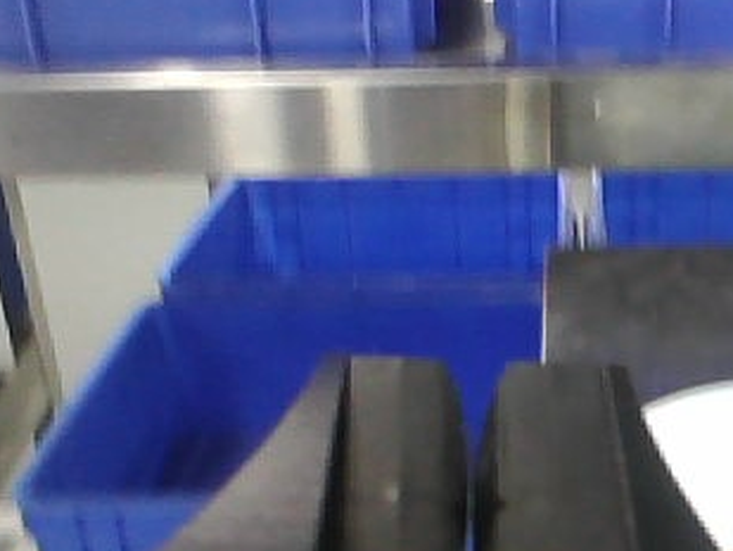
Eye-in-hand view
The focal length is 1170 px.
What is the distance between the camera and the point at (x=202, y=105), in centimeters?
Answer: 65.1
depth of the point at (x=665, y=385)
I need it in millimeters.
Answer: 523
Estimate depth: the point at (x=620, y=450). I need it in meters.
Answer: 0.098
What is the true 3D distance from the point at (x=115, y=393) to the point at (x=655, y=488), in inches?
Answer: 40.4
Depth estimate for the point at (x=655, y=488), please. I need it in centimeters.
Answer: 9.4
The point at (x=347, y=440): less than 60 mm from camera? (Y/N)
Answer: N
